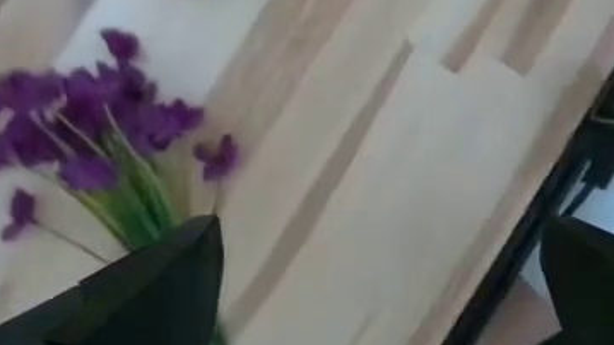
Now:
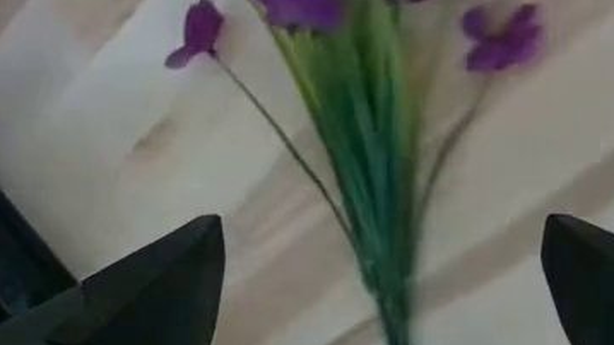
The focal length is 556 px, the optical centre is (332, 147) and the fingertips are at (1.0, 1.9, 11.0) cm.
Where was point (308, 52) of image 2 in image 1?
[105, 200]
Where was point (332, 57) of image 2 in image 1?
[122, 199]
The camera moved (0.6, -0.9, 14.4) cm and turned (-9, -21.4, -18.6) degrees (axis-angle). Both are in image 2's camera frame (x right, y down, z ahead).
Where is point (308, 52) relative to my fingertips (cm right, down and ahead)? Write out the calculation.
Same point in image 1: (105, 200)
Lens distortion: small, but the shift is too small to rely on once the turn is undone
Depth ≈ 23.1 cm
Right of the camera = (x − centre x) × depth ÷ focal length = (308 − 332) × 23.1 ÷ 556 = -1.0 cm
Down from the camera = (y − centre y) × depth ÷ focal length = (52 − 147) × 23.1 ÷ 556 = -3.9 cm
From the fingertips = (right, down, depth) − fingertips = (-1.0, -3.9, 23.1) − (1.0, 1.9, 11.0) = (-2.0, -5.8, 12.1) cm
Is that point where the fingertips would close? no
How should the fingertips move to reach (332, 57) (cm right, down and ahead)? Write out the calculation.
Same point in image 1: (122, 199)
Lens distortion: small
Without the rotation = (122, 199) rotated by (9, 21.4, 18.6) degrees = (344, 78)
Parallax in y = 78 − 57 = 21 px
Pixels from centre = 78 − 147 = -69 px
Depth = (focal length × move down − pixels from centre × move ahead) ÷ parallax = (556 × (-0.9) − (-69) × 14.4) ÷ 21 = (-500.4 − (-993.6)) ÷ 21 = 493.2 ÷ 21 = 23.5 cm
Right of the camera = (x − centre x) × depth ÷ focal length = (332 − 332) × 23.5 ÷ 556 = 0.0 cm
Down from the camera = (y − centre y) × depth ÷ focal length = (57 − 147) × 23.5 ÷ 556 = -3.8 cm
From the fingertips = (right, down, depth) − fingertips = (0.0, -3.8, 23.5) − (1.0, 1.9, 11.0) = (-1.0, -5.7, 12.5) cm
Is that point where the fingertips would close? no
